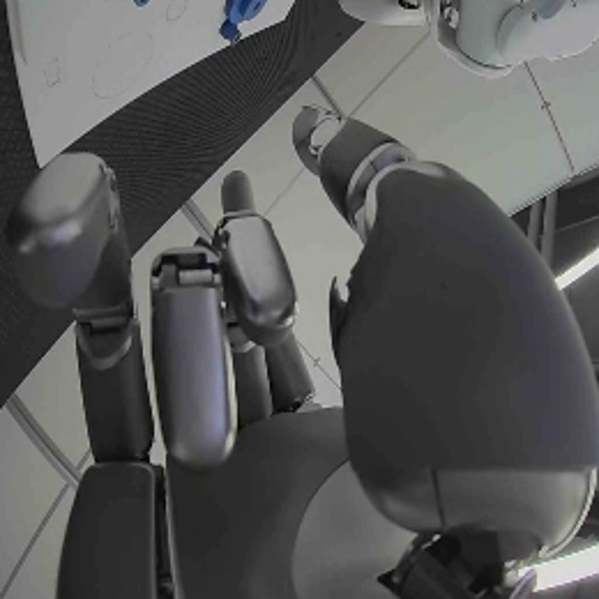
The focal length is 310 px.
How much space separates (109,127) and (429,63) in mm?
1517

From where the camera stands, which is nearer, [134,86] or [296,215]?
[134,86]

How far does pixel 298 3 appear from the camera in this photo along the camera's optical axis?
1.380 ft

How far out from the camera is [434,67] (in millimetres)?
1254

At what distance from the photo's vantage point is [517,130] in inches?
46.25

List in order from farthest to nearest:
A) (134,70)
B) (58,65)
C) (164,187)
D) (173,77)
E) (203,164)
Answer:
(203,164) → (164,187) → (173,77) → (134,70) → (58,65)

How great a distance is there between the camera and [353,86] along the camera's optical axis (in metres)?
1.414

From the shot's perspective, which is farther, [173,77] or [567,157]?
[567,157]

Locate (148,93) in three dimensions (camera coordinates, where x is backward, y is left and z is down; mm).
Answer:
(-288, 171, -174)

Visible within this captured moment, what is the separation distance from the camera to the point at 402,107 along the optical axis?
4.665 feet

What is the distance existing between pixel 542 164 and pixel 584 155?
229mm

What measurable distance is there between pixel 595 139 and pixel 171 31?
175.6cm

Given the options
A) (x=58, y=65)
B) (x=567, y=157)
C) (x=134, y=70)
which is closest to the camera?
(x=58, y=65)

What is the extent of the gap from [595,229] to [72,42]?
3.961 metres

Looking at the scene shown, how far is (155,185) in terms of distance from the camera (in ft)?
1.782

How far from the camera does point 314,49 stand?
2.518ft

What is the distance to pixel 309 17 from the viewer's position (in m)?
0.514

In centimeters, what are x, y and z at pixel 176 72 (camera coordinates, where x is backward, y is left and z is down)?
(-29.1, 14.1, -19.4)

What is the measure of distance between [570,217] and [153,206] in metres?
3.776

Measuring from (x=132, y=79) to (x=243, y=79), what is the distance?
1.077 feet

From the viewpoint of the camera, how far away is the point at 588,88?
34.92 inches

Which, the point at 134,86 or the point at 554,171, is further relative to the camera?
the point at 554,171

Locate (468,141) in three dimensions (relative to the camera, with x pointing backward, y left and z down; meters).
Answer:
(-1.329, -0.855, -0.615)
